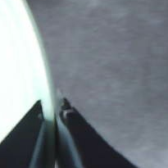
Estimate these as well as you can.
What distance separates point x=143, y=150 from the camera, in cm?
28.0
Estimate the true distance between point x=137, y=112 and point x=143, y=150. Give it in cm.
2.7
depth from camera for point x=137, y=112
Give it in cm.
28.2
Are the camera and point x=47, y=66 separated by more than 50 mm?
Yep
